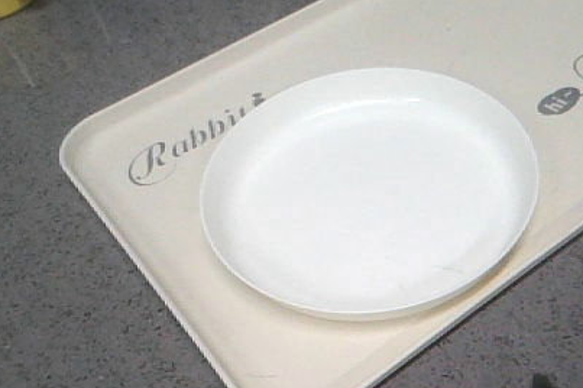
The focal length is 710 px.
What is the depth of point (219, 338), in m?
0.351
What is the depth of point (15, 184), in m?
0.435
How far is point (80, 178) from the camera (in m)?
0.421
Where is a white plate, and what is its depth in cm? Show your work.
Location: (371, 191)
Edges: (201, 194), (535, 194)
Span in pixels = 535 − 201 = 334 px
Physical span ≈ 18.0 cm
Distance = focal length × physical span / span in pixels = 710 × 18.0 / 334 = 38.3 cm
